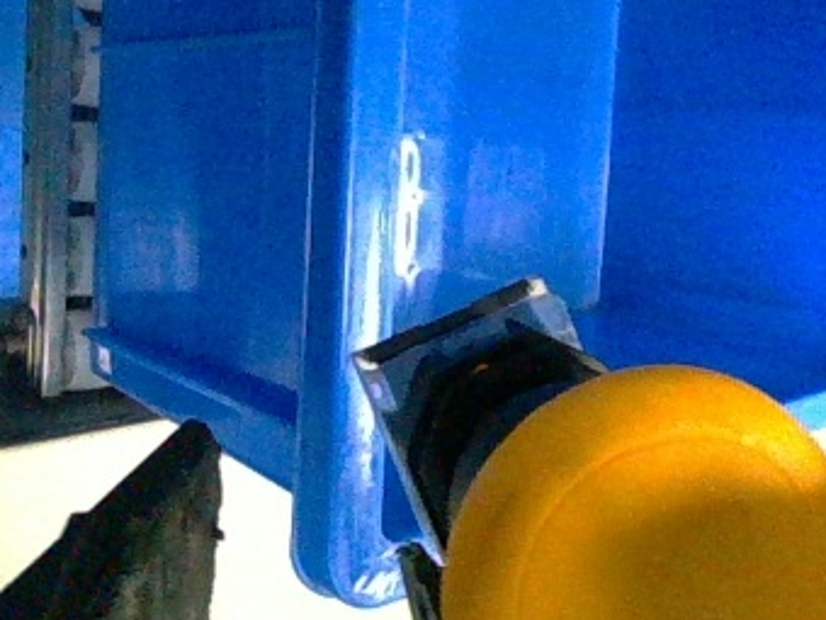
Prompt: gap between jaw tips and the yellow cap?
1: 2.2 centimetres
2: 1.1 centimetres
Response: 1

